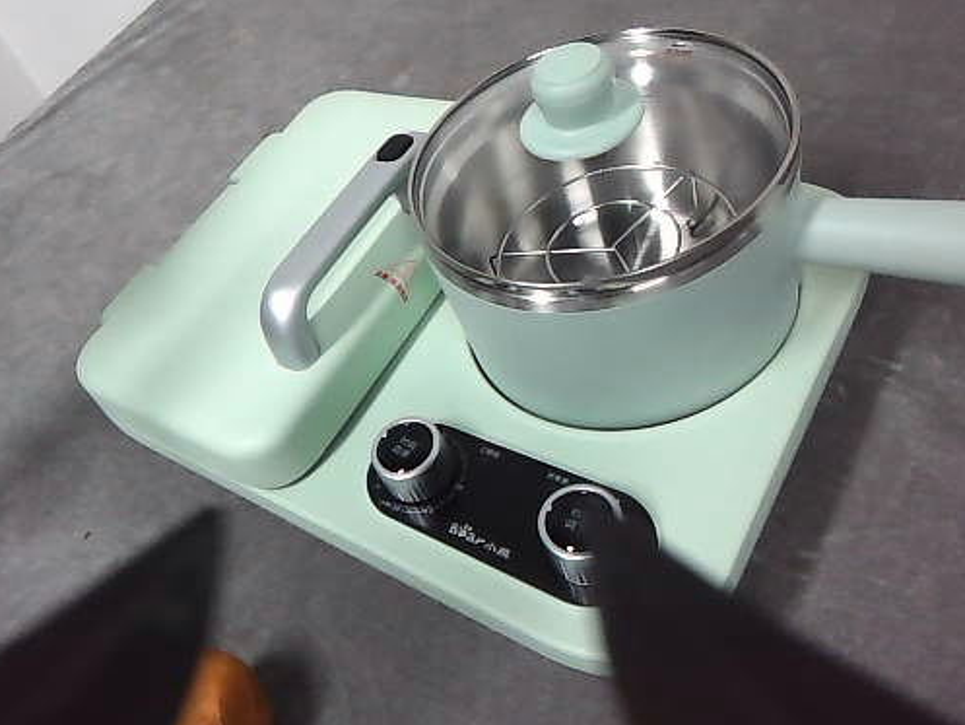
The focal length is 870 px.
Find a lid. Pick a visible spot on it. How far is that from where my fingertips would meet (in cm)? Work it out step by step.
Where the fingertips would meet: at (405, 531), depth ≈ 12.3 cm
Lid: at (612, 164), depth ≈ 35.6 cm
Ahead = object depth − fingertip depth = 35.6 − 12.3 = 23.3 cm
Right of the fingertips ≈ 8.6 cm
Down from the fingertips ≈ -9.4 cm
Straight-line distance = √(ahead² + right² + down²) = √(23.3² + 8.6² + (-9.4)²) = 26.6 cm
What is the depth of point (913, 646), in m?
0.333
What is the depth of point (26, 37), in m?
1.449
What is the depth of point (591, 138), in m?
0.333
